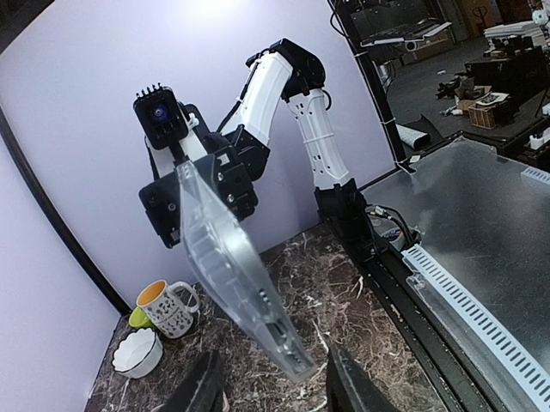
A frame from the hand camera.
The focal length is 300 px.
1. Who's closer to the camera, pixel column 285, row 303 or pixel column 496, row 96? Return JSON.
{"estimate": "pixel column 285, row 303"}
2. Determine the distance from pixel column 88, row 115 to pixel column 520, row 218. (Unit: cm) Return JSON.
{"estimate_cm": 104.8}
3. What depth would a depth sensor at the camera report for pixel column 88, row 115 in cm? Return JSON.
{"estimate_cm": 68.8}
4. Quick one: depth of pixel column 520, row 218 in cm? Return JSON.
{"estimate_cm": 41.5}
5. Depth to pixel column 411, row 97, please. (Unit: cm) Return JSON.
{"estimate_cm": 396.6}
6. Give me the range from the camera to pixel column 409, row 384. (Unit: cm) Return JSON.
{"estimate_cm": 30.6}
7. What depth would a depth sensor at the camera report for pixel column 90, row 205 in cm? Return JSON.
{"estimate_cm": 78.1}
